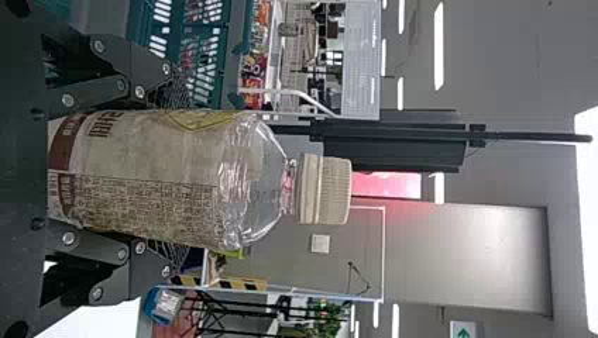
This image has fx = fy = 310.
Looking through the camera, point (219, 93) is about 0.55 meters away.
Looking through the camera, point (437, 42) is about 4.49 meters away.
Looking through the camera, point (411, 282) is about 2.10 meters away.
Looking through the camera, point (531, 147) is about 2.34 meters away.
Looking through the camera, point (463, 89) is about 3.66 meters away.
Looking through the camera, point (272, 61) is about 1.45 meters away.
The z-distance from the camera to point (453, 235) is 2.12 meters.
